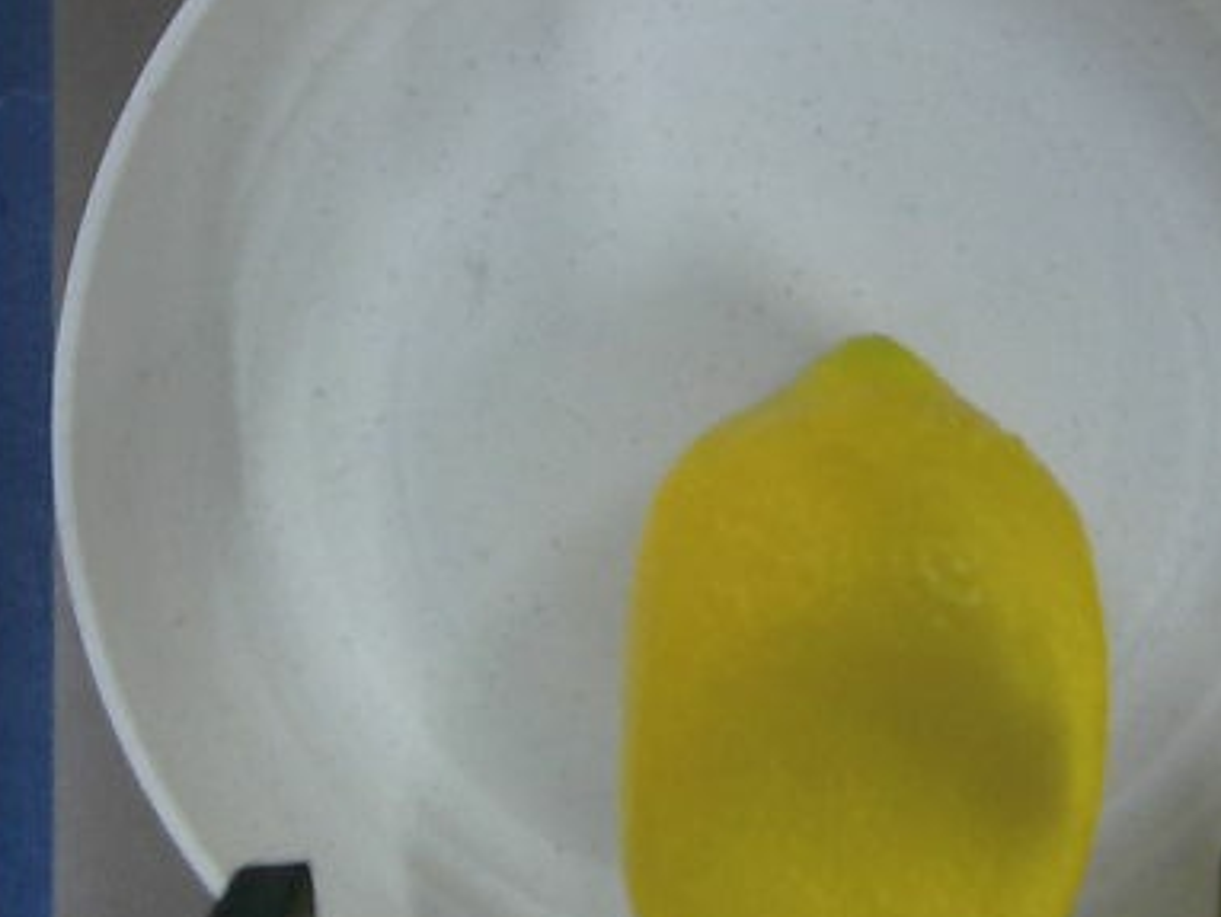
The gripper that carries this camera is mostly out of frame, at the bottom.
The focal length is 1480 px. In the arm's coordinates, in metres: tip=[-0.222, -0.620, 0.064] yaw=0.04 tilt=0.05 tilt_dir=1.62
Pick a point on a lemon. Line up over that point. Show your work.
Lemon: pixel (864, 714)
Spot straight below the gripper: (758, 880)
Offset right in the picture ≈ 0.013 m
Offset up in the picture ≈ 0.019 m
Picture right, in the arm's axes = (cos(yaw), sin(yaw)) = (cos(0.04), sin(0.04)) = (0.999, 0.040)
Picture up, in the arm's axes = (-sin(yaw), cos(yaw)) = (-0.040, 0.999)
Move = offset right × picture right + offset up × picture up = 0.013 × (0.999, 0.040) + 0.019 × (-0.040, 0.999) = (0.012, 0.020) m
New position = tip + move = (-0.222, -0.620) + (0.012, 0.020) = (-0.210, -0.600) m
Length of the move = √(0.012² + 0.020²) = 0.023 m
Lined up before the move (within 0.02 m)? 0.023 ≥ 0.02, so no
